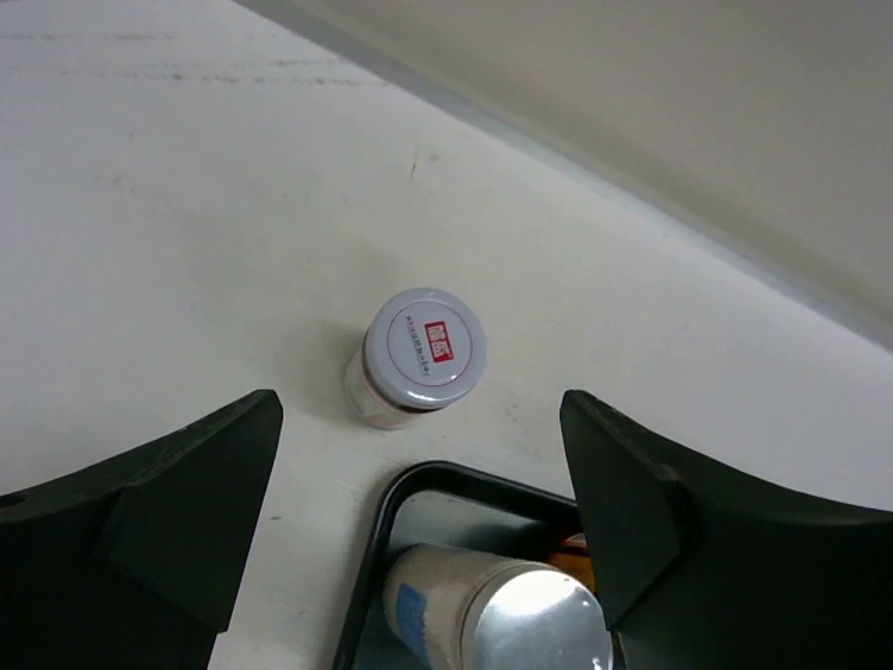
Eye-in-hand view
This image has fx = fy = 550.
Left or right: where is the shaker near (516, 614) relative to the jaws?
right
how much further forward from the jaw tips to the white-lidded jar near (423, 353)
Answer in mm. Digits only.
86
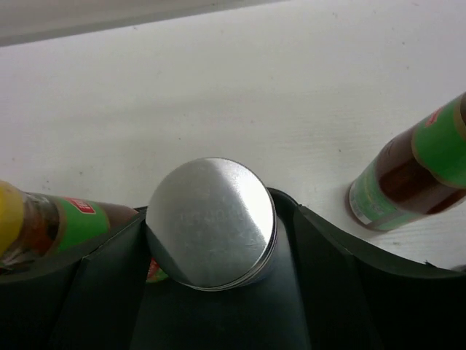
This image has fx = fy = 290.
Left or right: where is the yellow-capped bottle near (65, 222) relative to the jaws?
left
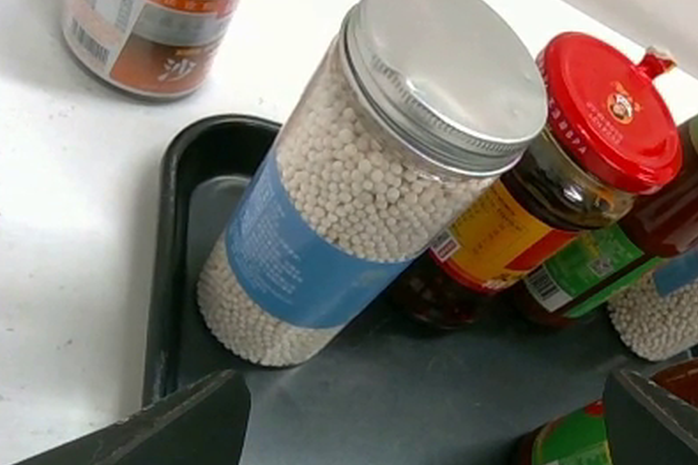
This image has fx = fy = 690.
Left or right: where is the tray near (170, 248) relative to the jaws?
left
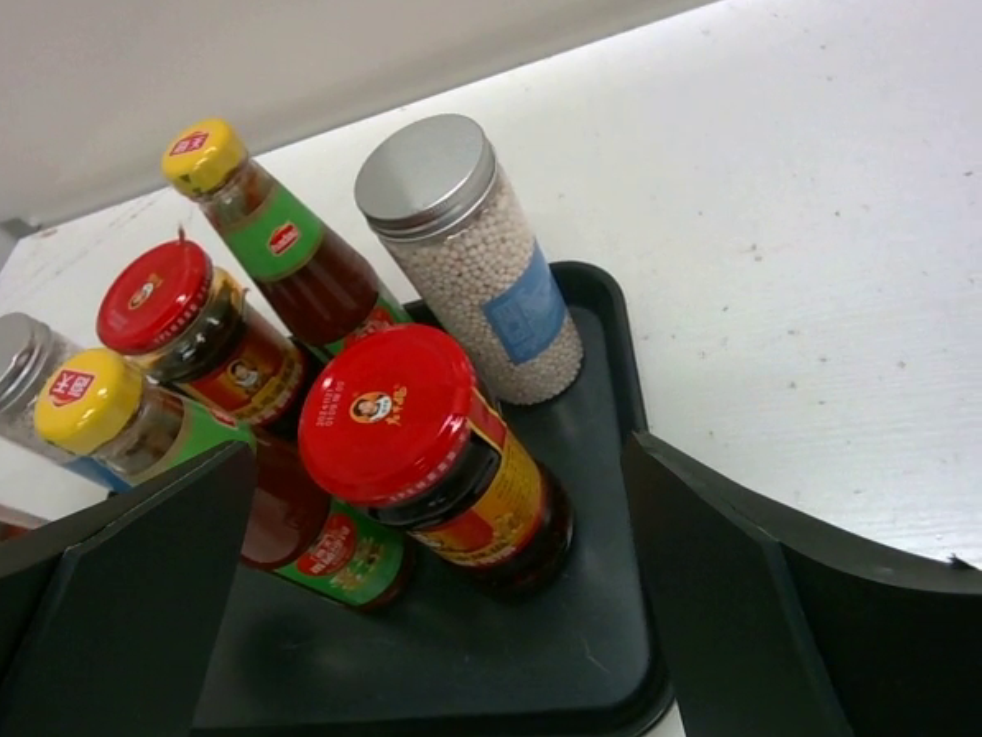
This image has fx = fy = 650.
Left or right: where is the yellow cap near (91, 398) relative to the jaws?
left
